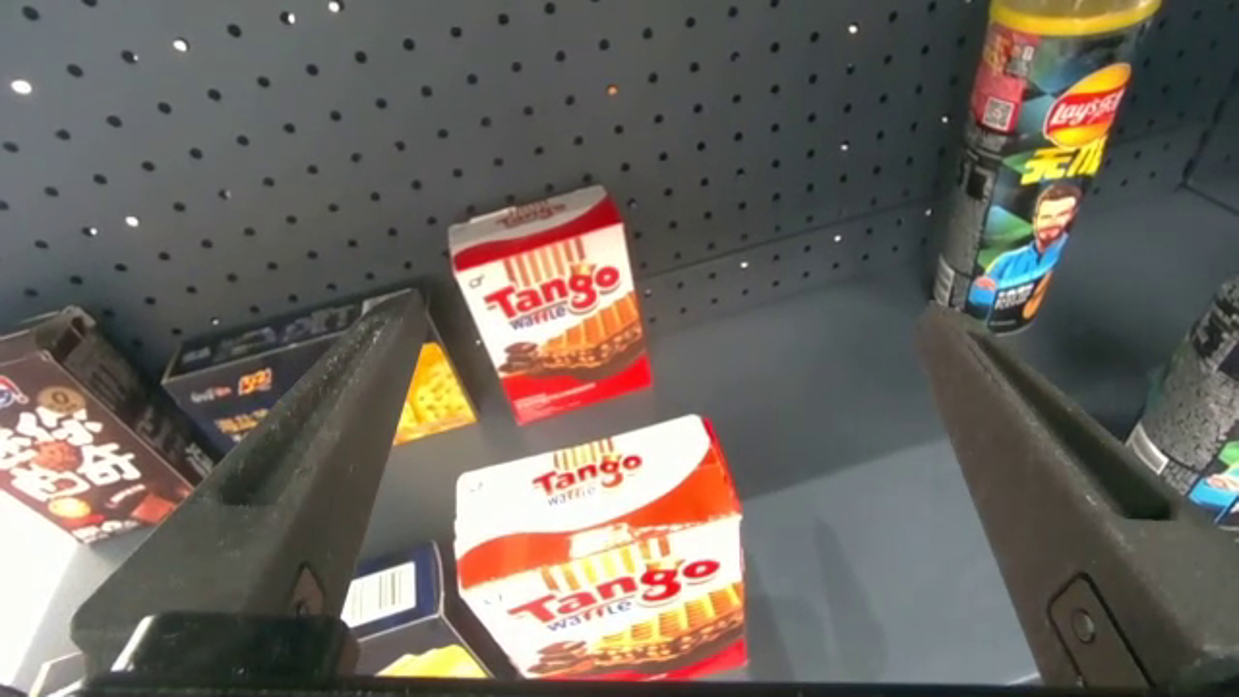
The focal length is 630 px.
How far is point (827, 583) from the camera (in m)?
0.330
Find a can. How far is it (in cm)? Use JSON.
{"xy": [1059, 45], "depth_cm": 30.3}
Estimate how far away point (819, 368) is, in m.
0.436
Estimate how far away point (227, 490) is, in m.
0.076
